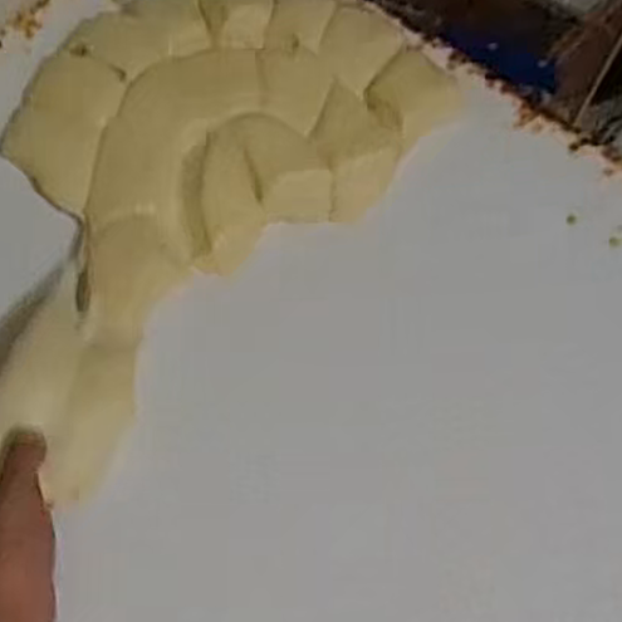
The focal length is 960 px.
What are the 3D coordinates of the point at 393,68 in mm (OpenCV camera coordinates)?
(57, -175, 721)

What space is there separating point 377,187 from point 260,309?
12.0 cm

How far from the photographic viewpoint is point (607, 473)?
64.2cm

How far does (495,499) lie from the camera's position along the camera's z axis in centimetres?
63.0

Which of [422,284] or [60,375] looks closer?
[60,375]

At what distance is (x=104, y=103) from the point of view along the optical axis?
0.666 meters

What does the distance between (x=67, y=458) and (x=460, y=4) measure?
0.587 metres

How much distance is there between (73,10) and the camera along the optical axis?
29.43 inches

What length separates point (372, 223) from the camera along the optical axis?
2.219ft

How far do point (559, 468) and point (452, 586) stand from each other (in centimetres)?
10.6

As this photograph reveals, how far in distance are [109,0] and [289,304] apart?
0.976ft

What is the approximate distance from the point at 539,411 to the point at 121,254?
0.965 ft

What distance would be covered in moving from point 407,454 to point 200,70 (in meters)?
0.303

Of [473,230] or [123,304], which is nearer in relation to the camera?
[123,304]

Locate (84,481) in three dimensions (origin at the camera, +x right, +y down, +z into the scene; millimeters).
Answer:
(-133, 101, 550)

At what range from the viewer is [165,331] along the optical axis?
617 millimetres

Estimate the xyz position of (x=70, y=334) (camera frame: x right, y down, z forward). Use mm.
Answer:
(-150, 15, 585)

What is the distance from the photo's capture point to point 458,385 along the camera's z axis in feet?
2.163

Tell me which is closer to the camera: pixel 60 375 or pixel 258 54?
pixel 60 375

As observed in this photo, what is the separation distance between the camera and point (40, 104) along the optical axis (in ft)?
2.200

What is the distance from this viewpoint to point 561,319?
678mm
